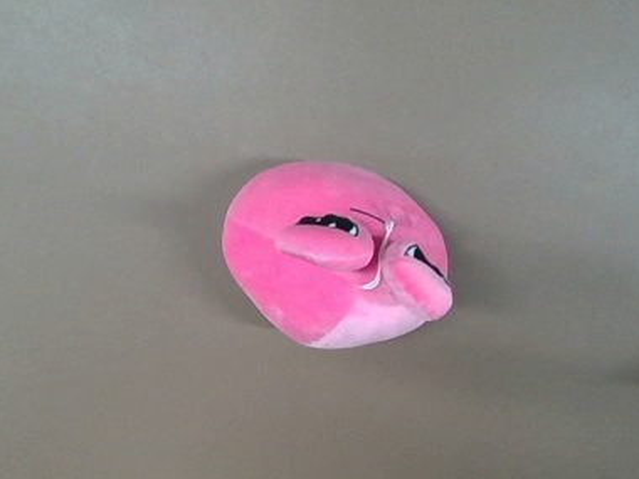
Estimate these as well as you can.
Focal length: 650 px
More than 30 cm wide: is that true of the pink toy at column 333, row 251?
(1) No
(2) Yes
Answer:
1
